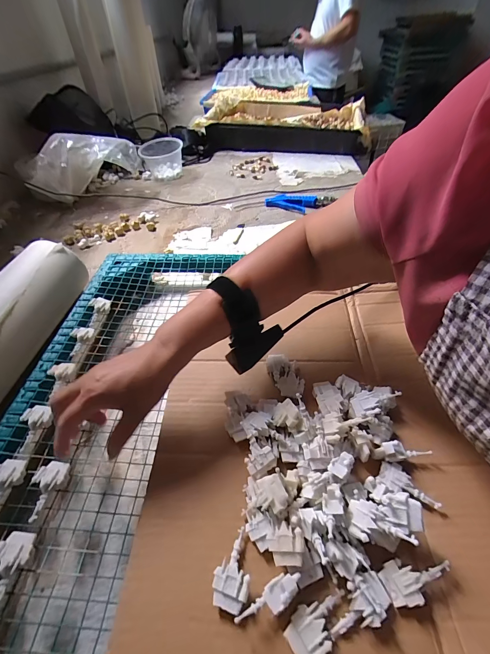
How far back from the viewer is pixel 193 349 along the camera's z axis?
1.005 feet

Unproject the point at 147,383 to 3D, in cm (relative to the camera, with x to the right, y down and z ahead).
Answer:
(-9.4, 5.5, 28.6)

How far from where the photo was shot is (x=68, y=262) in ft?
1.75

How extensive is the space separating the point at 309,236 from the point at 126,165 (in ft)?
2.56

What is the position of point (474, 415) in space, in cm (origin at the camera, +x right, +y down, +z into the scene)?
(16.6, 6.4, 21.6)

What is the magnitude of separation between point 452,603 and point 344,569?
0.301ft

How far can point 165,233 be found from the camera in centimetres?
76.5

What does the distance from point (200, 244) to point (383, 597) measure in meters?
0.67

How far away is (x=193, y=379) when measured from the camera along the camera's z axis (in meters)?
0.38

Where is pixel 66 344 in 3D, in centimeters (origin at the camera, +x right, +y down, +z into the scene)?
(-25.8, 2.5, 43.2)

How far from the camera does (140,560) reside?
0.853 feet

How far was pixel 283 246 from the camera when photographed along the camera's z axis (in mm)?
330

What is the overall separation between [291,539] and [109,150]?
0.95m

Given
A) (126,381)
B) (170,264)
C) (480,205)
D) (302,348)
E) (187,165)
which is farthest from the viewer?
(187,165)

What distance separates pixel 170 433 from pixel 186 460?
0.120 feet

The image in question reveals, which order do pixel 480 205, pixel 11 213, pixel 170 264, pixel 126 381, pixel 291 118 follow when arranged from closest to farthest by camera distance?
pixel 480 205
pixel 126 381
pixel 170 264
pixel 11 213
pixel 291 118

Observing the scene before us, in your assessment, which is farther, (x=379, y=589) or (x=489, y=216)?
(x=379, y=589)

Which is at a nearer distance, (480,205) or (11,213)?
(480,205)

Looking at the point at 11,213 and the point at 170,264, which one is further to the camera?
the point at 11,213

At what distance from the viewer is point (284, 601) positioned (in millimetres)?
219

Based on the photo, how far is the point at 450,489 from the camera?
11.51 inches

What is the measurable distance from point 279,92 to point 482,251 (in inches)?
69.87

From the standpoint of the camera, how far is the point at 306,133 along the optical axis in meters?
1.12
